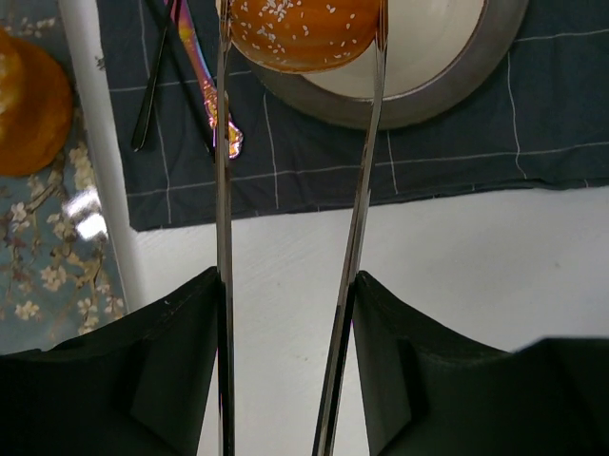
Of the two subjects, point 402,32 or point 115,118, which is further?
point 115,118

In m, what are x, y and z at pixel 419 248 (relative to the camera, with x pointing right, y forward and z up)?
(0.100, 0.314, -0.012)

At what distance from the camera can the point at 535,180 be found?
286 millimetres

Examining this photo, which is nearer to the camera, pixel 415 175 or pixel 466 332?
pixel 415 175

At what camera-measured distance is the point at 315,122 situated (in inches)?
11.88

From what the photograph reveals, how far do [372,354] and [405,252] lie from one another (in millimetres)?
224

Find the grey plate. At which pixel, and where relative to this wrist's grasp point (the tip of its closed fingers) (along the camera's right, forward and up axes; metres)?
(457, 85), offset (0.121, 0.122, 0.126)

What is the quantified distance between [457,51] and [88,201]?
1.092 feet

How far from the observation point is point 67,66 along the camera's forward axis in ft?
1.036

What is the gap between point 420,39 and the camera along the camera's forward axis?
0.924 ft

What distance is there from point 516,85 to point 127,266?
36.2cm

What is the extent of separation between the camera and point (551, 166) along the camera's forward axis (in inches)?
11.22

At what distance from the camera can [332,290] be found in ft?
1.068

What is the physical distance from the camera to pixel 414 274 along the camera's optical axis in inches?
12.50

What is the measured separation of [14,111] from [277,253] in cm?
22.1

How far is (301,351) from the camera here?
335 mm

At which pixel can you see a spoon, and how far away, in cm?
(205, 85), 31.0 cm

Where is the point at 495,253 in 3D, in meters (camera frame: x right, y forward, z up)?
(0.163, 0.309, -0.016)

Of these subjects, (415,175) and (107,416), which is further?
(415,175)

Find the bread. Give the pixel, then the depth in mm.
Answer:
[303, 32], 166 mm
